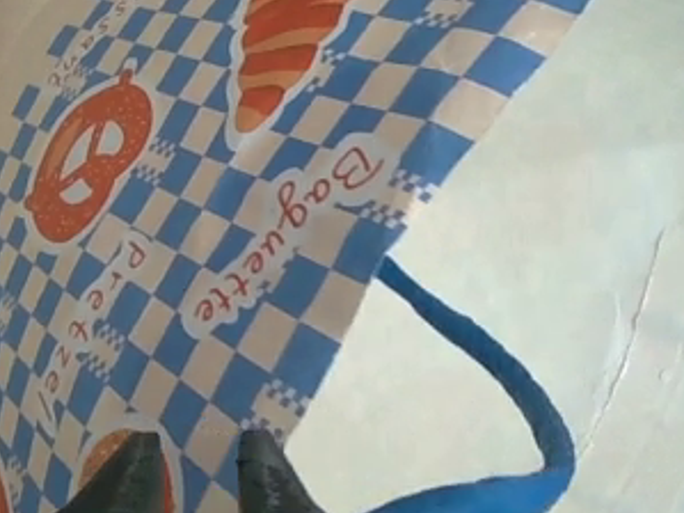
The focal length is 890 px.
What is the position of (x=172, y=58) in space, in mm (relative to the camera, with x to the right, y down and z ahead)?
(-43, -50, 223)

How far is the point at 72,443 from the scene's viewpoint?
0.613 ft

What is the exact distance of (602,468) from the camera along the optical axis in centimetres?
32.7

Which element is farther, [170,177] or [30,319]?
[30,319]

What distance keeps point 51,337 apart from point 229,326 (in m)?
0.068

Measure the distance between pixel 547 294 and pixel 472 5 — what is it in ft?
0.631

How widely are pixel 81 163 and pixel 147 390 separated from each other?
8.5 cm

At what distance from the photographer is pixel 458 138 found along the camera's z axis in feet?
0.498

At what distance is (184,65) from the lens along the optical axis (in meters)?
0.218

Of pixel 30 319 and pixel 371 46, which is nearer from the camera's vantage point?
pixel 371 46

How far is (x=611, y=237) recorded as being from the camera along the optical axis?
328mm

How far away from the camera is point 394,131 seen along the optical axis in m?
0.161

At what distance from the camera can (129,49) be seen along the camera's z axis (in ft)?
0.792

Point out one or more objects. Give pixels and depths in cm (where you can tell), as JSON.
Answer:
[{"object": "blue cord handle", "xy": [467, 507]}, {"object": "blue-and-white checkered paper bag", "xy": [193, 152], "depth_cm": 19.9}]

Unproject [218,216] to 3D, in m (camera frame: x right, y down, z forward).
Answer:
(-0.026, -0.008, 0.182)

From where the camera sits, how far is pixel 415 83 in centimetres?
16.4

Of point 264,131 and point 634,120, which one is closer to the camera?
point 264,131
